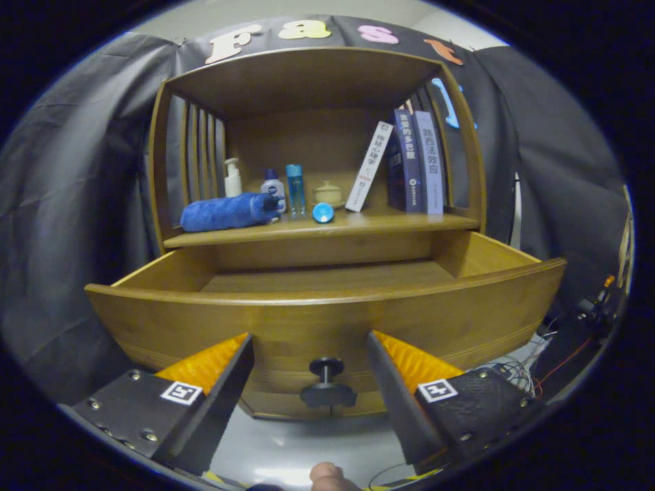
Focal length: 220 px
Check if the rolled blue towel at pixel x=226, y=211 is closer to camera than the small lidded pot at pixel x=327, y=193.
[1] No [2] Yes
2

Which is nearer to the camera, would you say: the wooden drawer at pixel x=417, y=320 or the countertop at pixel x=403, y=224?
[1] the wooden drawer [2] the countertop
1

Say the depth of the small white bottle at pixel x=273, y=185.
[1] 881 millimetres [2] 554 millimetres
2

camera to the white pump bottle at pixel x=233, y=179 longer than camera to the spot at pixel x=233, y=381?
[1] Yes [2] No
1

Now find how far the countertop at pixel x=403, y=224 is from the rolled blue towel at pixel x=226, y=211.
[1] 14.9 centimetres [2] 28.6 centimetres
2

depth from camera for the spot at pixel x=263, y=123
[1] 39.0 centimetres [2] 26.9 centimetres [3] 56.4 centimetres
3

